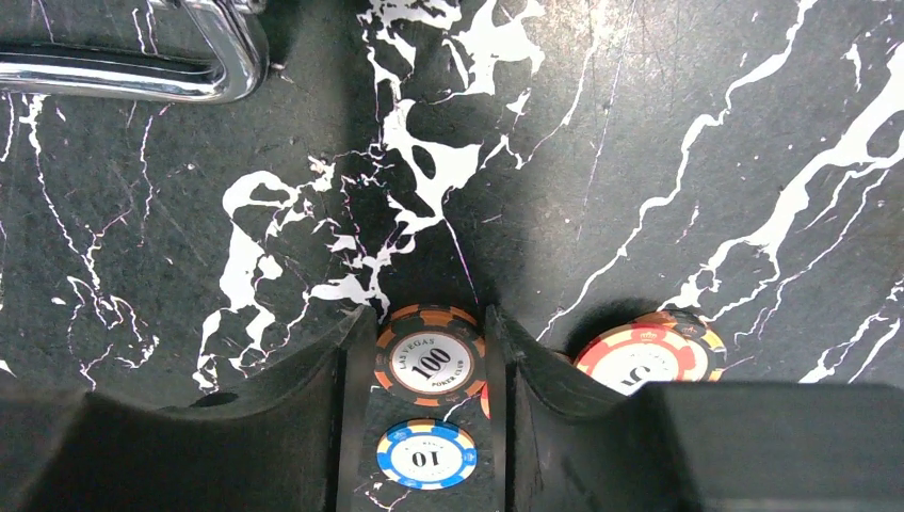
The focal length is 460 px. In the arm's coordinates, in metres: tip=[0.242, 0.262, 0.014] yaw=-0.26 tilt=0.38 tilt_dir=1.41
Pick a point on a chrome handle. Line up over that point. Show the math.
Chrome handle: at (42, 68)
Where the gripper would land: (428, 315)
Gap right in the picture ≈ -0.086 m
Gap up in the picture ≈ 0.074 m
Picture right, in the arm's axes = (cos(yaw), sin(yaw)) = (cos(-0.26), sin(-0.26)) = (0.966, -0.257)
Picture up, in the arm's axes = (-sin(yaw), cos(yaw)) = (0.257, 0.966)
Move = gap right × picture right + gap up × picture up = -0.086 × (0.966, -0.257) + 0.074 × (0.257, 0.966) = (-0.064, 0.094) m
New position = tip + move = (0.242, 0.262) + (-0.064, 0.094) = (0.178, 0.356) m
Distance to move = √((-0.064)² + 0.094²) = 0.114 m
Lined up to begin with (within 0.02 m)? 0.114 ≥ 0.02, so no
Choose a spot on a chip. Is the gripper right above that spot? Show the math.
Chip: at (424, 448)
Where the gripper would land: (428, 315)
Gap right in the picture ≈ -0.002 m
Gap up in the picture ≈ -0.065 m
Picture right, in the arm's axes = (cos(yaw), sin(yaw)) = (cos(-0.26), sin(-0.26)) = (0.966, -0.257)
Picture up, in the arm's axes = (-sin(yaw), cos(yaw)) = (0.257, 0.966)
Move = gap right × picture right + gap up × picture up = -0.002 × (0.966, -0.257) + (-0.065) × (0.257, 0.966) = (-0.019, -0.062) m
New position = tip + move = (0.242, 0.262) + (-0.019, -0.062) = (0.223, 0.200) m
Distance to move = √((-0.019)² + (-0.062)²) = 0.065 m
Lined up (within 0.02 m)? 0.065 ≥ 0.02, so no
